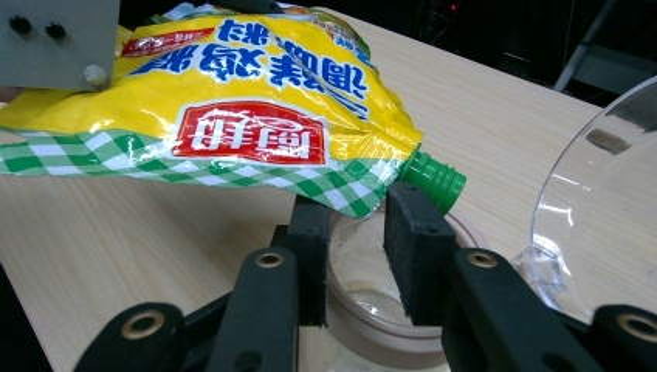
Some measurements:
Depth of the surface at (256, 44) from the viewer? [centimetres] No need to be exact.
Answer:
14 centimetres
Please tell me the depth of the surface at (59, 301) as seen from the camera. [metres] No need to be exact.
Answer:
0.21 metres
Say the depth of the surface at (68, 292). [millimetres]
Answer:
210 millimetres
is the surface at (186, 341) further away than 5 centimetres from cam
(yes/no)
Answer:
Yes
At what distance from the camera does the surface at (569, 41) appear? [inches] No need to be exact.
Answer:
60 inches
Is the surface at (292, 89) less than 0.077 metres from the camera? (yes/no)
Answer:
No
